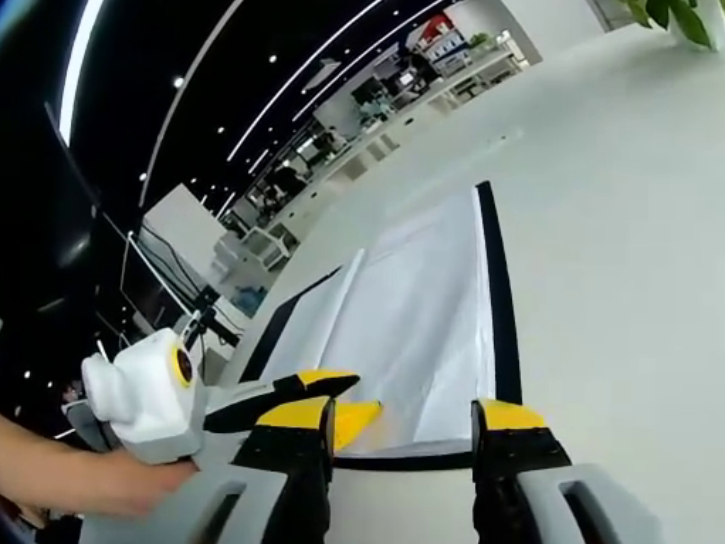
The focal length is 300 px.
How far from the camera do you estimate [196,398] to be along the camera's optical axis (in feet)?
0.555

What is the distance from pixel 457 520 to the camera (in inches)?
4.15

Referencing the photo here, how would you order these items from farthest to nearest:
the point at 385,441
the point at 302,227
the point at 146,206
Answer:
the point at 146,206
the point at 302,227
the point at 385,441

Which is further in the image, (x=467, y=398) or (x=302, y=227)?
(x=302, y=227)

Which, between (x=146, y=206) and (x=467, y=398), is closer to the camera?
(x=467, y=398)

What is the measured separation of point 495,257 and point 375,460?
7.14 inches

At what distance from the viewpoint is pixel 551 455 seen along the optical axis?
0.194ft

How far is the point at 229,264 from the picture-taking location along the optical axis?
12.549 ft

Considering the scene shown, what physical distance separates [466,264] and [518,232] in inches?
2.18

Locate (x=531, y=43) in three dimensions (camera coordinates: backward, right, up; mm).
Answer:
(-1647, 1331, 1934)

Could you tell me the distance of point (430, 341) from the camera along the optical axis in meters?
0.206

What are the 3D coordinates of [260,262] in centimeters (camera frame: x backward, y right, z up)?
(-348.3, -124.1, 12.0)

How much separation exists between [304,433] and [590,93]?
53.8 cm

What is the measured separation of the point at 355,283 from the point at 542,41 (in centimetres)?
269.5

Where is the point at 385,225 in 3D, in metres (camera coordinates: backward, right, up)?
(-0.500, 0.038, 0.079)

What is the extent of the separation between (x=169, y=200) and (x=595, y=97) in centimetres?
516.2

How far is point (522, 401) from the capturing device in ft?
0.429

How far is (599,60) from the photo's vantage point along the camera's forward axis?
1.192 feet

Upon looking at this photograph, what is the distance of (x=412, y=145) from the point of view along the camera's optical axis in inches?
35.29

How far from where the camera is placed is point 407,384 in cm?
19.0

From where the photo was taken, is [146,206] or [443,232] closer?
[443,232]

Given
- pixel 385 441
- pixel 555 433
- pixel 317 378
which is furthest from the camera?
pixel 317 378

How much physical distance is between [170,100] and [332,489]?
3696 millimetres
